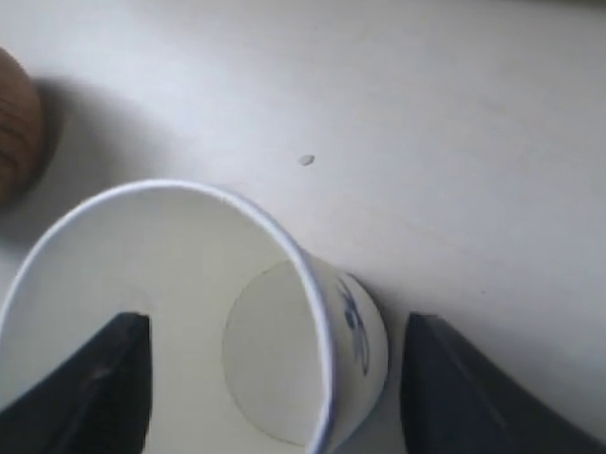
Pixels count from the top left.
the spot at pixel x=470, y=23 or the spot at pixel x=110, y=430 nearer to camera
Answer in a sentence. The spot at pixel x=110, y=430 is nearer.
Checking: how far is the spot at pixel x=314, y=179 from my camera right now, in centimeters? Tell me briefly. 20.3 cm, roughly.
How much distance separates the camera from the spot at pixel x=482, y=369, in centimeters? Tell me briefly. Roughly 9.7 cm from the viewpoint.
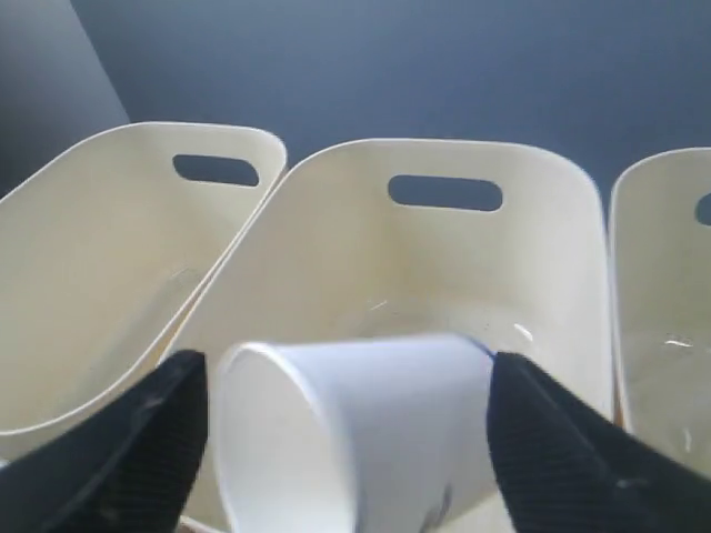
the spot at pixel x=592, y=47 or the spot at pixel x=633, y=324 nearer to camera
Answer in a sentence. The spot at pixel x=633, y=324 is nearer.
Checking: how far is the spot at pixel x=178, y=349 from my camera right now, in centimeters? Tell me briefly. 24.6 cm, roughly.
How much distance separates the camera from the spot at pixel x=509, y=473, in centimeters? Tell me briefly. Roughly 10.8 cm from the viewpoint.
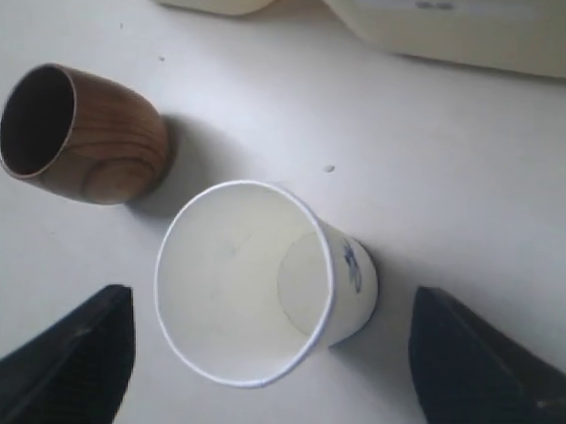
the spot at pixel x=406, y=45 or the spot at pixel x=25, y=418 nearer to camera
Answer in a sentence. The spot at pixel x=25, y=418 is nearer.
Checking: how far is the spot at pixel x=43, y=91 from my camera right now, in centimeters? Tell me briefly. 28.3 cm, roughly.
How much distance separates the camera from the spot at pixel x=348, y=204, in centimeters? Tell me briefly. Roughly 25.1 cm from the viewpoint.
